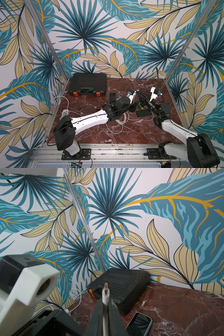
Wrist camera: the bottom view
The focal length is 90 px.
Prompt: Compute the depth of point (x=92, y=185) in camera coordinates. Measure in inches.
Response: 26.2 inches.

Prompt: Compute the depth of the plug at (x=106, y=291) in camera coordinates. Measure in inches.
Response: 3.4 inches.

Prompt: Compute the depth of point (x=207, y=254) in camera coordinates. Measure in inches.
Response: 15.7 inches.

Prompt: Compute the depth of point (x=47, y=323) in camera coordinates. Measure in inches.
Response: 4.6 inches.

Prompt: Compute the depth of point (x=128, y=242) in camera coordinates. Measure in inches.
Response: 25.2 inches.

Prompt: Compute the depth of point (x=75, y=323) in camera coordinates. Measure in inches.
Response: 5.4 inches.

